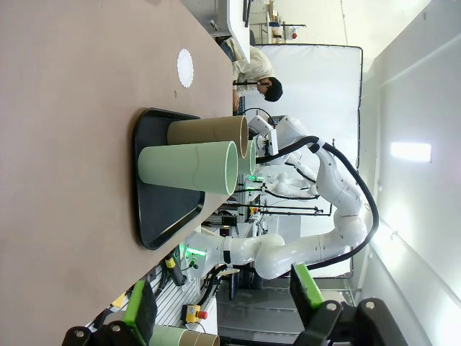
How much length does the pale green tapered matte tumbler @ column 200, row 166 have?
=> Roughly 16.2 centimeters.
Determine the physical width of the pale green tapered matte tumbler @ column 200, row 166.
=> 6.8 centimeters, roughly.
